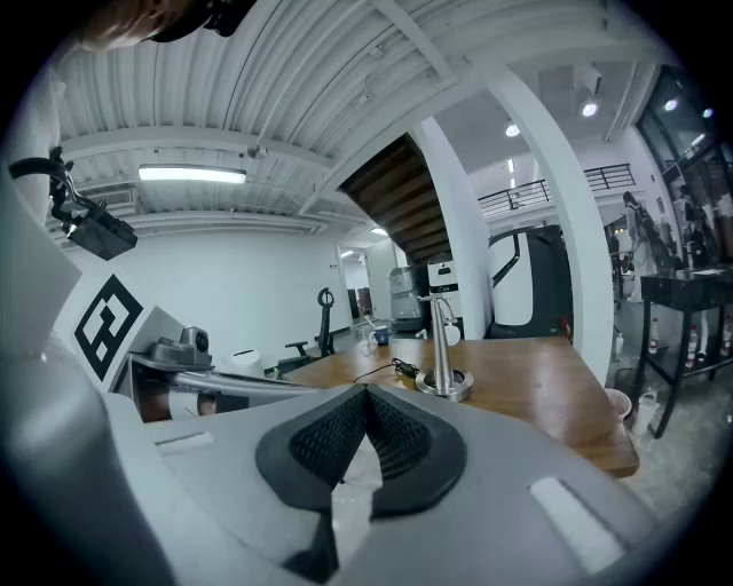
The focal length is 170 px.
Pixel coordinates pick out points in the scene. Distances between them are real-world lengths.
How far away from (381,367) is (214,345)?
273.9cm

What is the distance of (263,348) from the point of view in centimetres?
253.4

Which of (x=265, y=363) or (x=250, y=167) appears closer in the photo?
(x=250, y=167)

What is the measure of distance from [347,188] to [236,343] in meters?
2.88

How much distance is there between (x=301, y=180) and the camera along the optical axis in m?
2.11

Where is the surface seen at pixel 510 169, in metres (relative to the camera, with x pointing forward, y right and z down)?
(4.214, 4.992, -4.350)

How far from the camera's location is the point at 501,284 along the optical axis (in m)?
1.26

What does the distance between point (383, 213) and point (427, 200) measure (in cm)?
77.9

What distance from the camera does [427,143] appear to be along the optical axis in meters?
1.28

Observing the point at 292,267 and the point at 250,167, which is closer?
the point at 250,167

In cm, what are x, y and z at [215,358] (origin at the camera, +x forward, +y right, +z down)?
(199.0, -223.1, 95.2)

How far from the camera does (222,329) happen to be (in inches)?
84.16

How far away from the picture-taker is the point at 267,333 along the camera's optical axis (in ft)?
8.58

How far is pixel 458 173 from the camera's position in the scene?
2.03 meters

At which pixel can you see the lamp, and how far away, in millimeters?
(443, 349), 376 millimeters

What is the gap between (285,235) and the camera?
3018 millimetres

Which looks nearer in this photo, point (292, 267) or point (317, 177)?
point (317, 177)

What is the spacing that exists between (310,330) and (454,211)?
295.4cm
